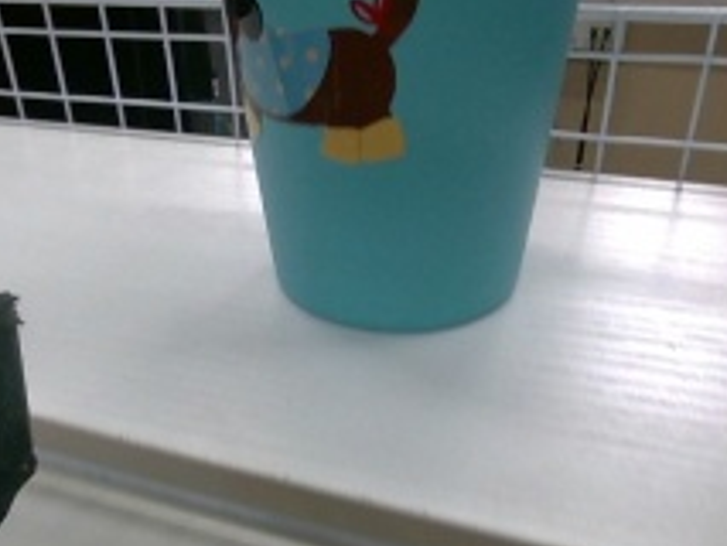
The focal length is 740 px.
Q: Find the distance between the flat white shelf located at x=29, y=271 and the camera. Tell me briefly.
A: That's 18.7 cm.
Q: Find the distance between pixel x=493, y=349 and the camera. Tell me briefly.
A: That's 15.6 cm.
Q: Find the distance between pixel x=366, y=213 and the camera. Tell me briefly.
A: That's 14.5 cm.
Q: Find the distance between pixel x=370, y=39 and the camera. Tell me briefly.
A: That's 12.5 cm.
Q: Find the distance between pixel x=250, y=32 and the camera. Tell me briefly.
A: That's 13.6 cm.
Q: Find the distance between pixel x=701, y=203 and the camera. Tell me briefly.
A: That's 21.7 cm.
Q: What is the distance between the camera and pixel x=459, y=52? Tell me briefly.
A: 12.7 cm.
